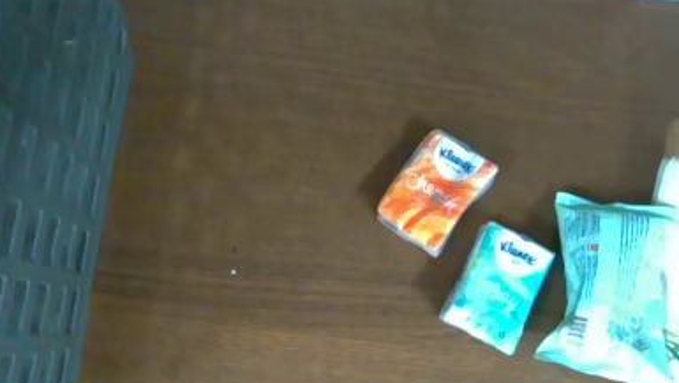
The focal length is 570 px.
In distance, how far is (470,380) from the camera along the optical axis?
384mm

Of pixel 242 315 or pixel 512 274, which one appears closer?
pixel 512 274

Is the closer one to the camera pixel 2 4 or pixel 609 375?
pixel 2 4

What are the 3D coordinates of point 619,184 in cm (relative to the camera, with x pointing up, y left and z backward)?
(0.5, -21.0, -41.2)

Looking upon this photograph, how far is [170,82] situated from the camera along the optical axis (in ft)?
1.468

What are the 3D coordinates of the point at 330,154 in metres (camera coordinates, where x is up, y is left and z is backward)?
(0.027, 0.005, -0.428)

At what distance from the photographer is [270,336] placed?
39.8 cm

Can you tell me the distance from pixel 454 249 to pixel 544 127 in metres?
0.117

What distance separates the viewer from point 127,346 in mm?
401

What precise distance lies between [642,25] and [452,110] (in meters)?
0.171

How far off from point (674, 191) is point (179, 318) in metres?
0.353

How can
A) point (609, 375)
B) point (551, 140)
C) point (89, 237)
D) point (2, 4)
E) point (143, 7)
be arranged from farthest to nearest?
point (143, 7) > point (551, 140) > point (89, 237) > point (609, 375) > point (2, 4)

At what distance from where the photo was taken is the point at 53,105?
0.323m

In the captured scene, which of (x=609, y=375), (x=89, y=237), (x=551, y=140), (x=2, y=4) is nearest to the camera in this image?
(x=2, y=4)

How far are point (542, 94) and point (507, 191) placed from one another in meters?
0.083

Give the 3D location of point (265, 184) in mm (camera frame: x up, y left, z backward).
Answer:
(5, 53, -424)

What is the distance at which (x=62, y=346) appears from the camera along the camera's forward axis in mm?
371

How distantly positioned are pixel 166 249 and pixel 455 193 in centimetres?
20.8

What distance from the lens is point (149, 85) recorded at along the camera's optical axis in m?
0.448

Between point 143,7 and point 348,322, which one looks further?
point 143,7

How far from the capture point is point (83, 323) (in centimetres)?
40.1

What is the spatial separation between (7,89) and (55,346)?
165 millimetres

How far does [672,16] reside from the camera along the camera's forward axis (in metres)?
0.443
